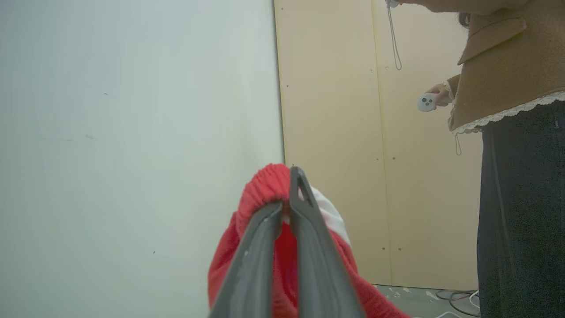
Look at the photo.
**Measured from the camera, is the point at [85, 76] farther than the point at [247, 37]? True or false?**
false

**Please tell me whether the point at [331, 182] or the point at [270, 115] is farther from the camera.**
the point at [270, 115]

**Quick check: how far is the point at [294, 121] from the point at [234, 72]?**
approximately 38.5 centimetres

